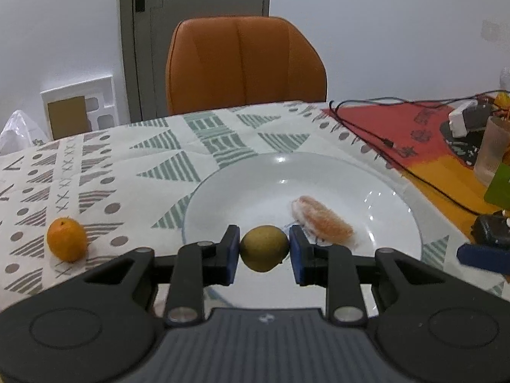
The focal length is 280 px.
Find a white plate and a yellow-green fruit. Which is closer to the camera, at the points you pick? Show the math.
White plate: pixel (231, 185), depth: about 28.0 cm
Yellow-green fruit: pixel (264, 247), depth: about 12.8 cm
Depths: 12.8 < 28.0
Closer: yellow-green fruit
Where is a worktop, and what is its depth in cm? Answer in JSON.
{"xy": [124, 154], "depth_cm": 36.0}
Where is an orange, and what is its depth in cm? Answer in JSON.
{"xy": [66, 239], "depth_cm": 20.0}
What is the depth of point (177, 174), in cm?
33.0
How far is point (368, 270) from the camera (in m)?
0.09
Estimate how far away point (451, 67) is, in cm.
69.4
